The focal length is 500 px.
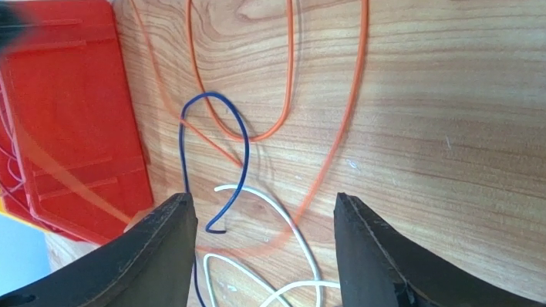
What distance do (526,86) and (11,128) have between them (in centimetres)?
27.6

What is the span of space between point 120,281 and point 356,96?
0.377ft

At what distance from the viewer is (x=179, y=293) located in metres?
0.121

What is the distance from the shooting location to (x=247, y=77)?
22.5cm

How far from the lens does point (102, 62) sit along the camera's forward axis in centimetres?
33.0

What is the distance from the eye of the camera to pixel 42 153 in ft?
0.987

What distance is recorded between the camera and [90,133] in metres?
0.321

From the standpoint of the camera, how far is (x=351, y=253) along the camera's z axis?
114mm

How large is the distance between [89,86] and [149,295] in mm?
260

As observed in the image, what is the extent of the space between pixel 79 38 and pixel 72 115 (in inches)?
1.97

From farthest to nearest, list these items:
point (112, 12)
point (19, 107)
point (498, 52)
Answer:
point (112, 12) → point (19, 107) → point (498, 52)

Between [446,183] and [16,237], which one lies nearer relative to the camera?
[446,183]

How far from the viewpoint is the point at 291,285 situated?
218 millimetres

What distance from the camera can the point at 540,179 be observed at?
0.422 feet

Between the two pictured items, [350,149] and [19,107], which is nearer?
[350,149]

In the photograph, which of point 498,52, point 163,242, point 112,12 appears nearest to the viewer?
point 163,242

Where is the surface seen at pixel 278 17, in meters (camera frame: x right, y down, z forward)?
(0.002, -0.055, 0.199)

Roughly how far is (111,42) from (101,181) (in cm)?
9.5

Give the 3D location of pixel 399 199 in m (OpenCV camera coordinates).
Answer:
(0.042, 0.015, 0.168)

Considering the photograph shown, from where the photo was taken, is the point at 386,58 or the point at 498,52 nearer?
the point at 498,52

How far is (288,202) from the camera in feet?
0.716

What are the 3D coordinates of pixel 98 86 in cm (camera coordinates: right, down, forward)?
(-11.6, -4.4, 32.7)

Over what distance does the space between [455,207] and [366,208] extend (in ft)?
0.131
